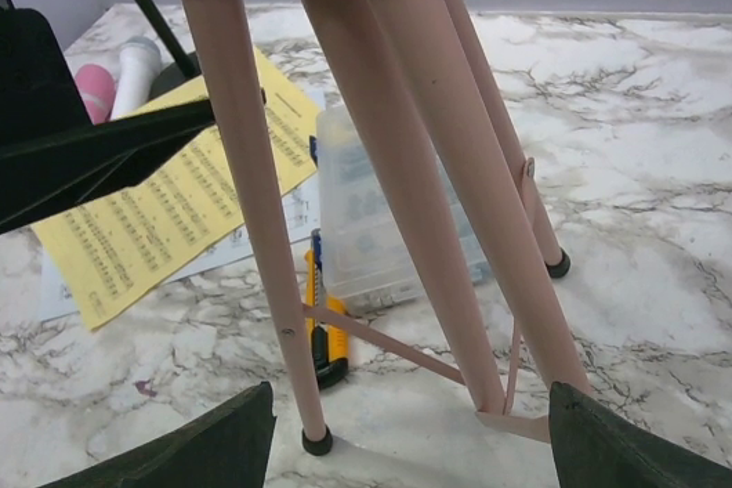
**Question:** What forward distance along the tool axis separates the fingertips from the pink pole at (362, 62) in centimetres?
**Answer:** The approach-axis offset between the TCP and the pink pole at (362, 62) is 5.2cm.

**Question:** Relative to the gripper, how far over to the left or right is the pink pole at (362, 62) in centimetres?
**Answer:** The lateral move that lines the hand up with the pink pole at (362, 62) is 1.0cm left.

